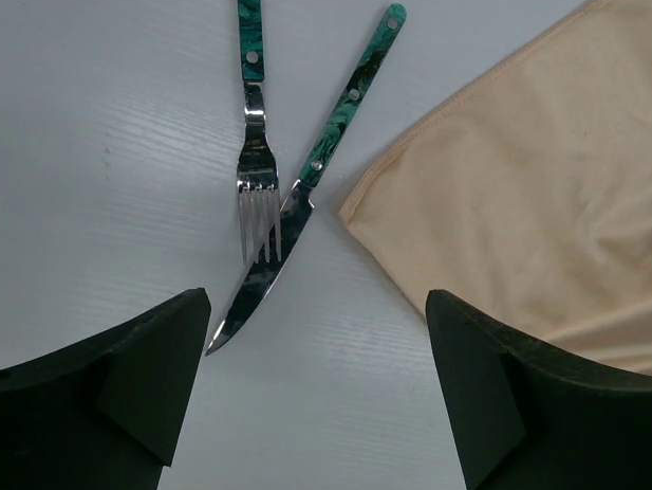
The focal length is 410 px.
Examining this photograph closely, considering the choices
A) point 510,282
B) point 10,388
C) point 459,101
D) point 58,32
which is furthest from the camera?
point 510,282

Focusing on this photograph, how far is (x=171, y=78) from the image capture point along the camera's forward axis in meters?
0.229

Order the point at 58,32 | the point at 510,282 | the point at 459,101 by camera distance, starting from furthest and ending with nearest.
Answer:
the point at 510,282 → the point at 459,101 → the point at 58,32

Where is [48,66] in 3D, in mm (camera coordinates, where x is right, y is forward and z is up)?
(-146, 218, 94)

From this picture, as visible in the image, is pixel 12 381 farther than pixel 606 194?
No

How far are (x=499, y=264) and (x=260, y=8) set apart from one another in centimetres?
21.6

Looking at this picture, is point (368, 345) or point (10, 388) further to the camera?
point (368, 345)

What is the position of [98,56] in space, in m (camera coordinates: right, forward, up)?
(-0.121, 0.222, 0.100)

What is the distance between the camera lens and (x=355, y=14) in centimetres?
24.1

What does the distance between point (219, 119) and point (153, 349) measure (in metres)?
0.164

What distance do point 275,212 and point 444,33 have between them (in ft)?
0.491

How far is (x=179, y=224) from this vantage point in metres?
0.241

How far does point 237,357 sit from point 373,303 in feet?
0.306

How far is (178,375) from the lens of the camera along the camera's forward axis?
0.123 m

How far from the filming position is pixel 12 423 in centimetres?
6.0

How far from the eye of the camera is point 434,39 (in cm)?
25.1

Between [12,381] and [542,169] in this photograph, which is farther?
[542,169]

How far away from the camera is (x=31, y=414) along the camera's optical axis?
6.4 centimetres

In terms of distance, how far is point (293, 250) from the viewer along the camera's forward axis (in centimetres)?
25.5

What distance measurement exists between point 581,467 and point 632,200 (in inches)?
11.74

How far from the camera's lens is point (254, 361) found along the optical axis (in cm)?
26.1

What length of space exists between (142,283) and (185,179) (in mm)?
66

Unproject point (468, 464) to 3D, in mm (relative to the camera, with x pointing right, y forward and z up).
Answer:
(38, 108, -59)
